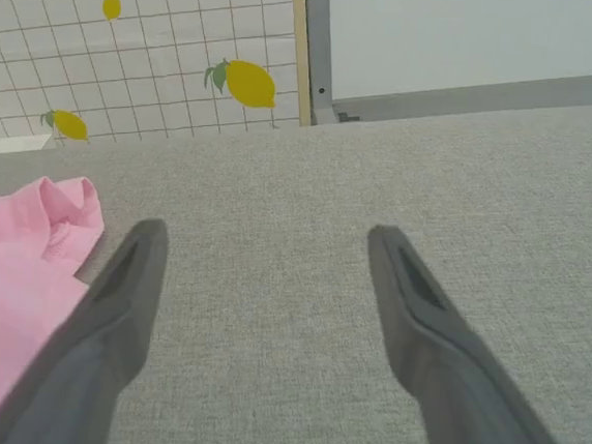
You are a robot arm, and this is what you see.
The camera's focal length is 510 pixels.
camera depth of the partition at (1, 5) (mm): 748
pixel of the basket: No basket visible.
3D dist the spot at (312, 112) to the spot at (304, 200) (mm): 684
